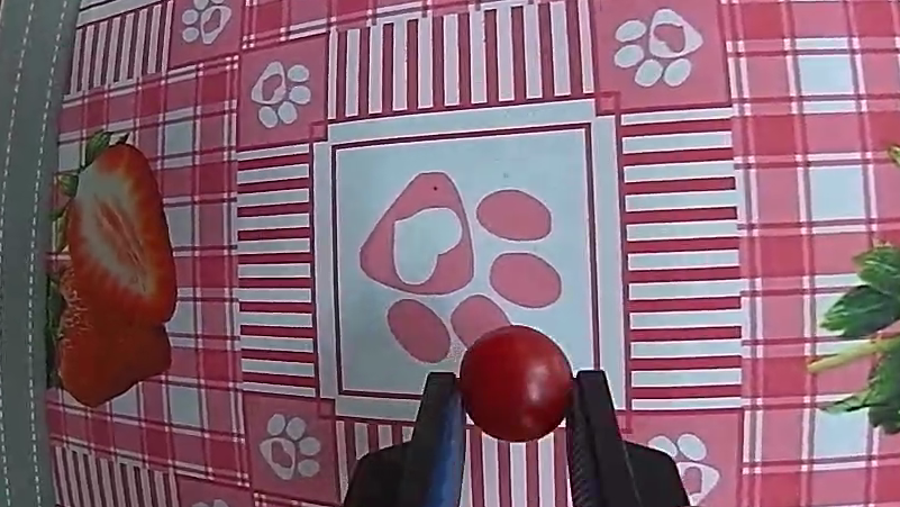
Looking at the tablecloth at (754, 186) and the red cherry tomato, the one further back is the tablecloth.
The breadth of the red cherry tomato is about 1.9 centimetres.
